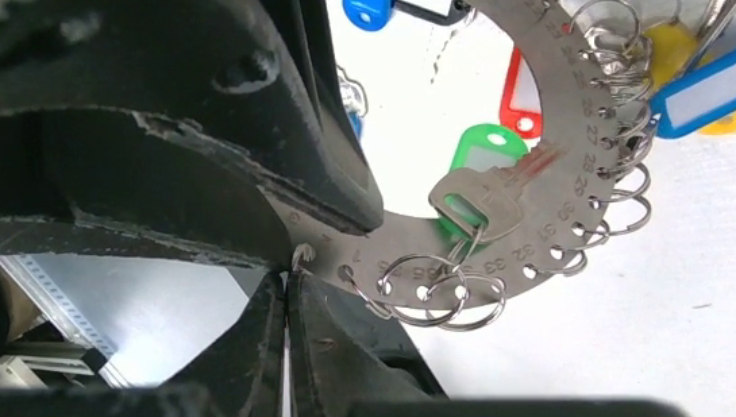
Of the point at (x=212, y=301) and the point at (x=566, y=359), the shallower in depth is the point at (x=566, y=359).
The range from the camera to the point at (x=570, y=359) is 33 cm.
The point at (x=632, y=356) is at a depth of 31 cm.
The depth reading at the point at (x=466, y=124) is 27 cm.
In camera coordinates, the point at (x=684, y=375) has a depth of 30 cm.
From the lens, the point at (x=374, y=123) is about 29 cm away.
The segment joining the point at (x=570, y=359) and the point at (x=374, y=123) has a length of 17 cm.
